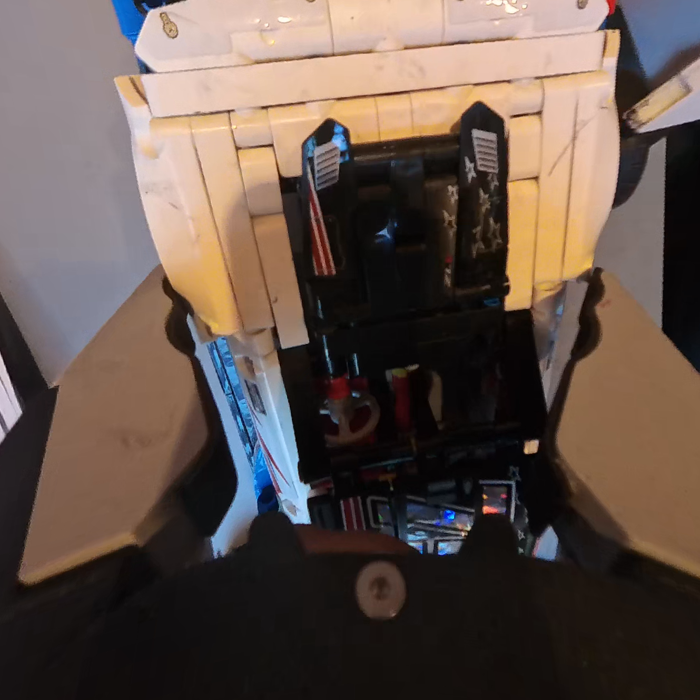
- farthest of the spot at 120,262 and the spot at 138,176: The spot at 120,262.
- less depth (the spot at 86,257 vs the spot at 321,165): The spot at 321,165.
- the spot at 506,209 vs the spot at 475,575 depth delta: 5.0 centimetres.
